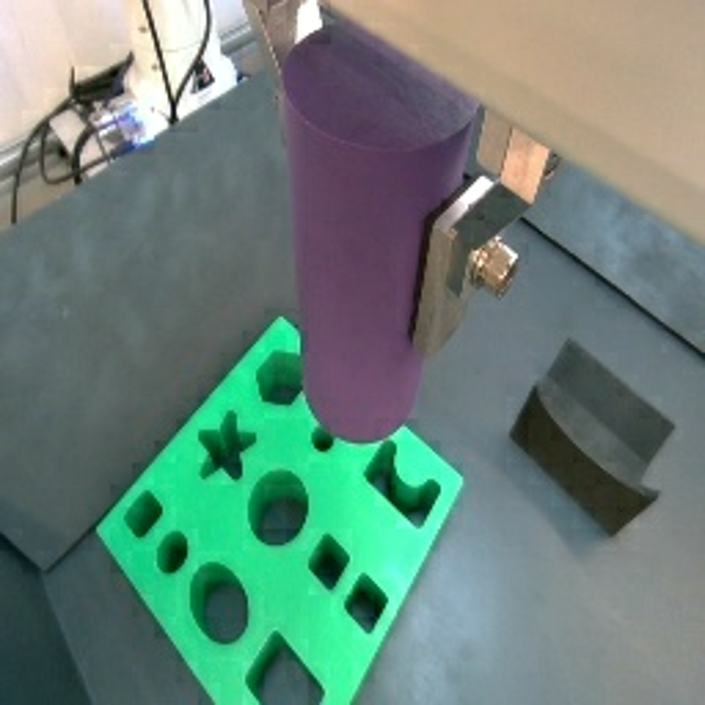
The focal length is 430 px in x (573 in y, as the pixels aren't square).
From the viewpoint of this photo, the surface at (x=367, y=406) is 15.0cm away.
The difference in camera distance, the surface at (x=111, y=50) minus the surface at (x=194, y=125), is 31.4cm.
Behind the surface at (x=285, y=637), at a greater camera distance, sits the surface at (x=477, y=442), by 13.4cm.
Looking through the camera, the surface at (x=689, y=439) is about 47.1cm away.
